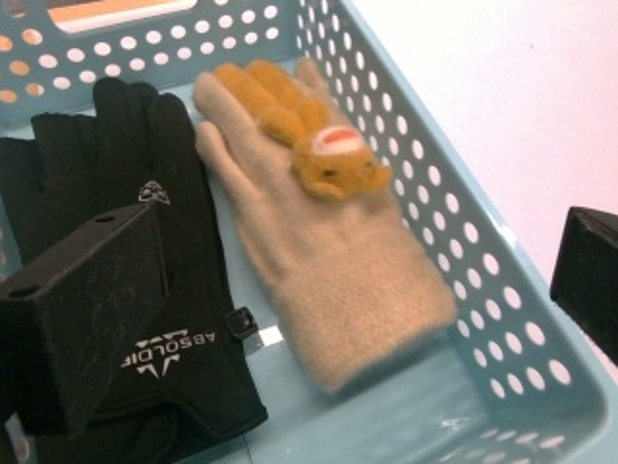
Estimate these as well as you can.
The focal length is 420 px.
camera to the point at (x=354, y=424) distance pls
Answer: It's roughly 195 mm from the lens.
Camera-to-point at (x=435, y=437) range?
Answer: I'd say 193 mm.
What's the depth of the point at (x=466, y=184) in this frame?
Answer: Somewhere near 164 mm.
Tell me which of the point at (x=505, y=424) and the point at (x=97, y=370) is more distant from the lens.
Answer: The point at (x=505, y=424) sits farther back.
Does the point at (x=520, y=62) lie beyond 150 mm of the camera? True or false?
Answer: true
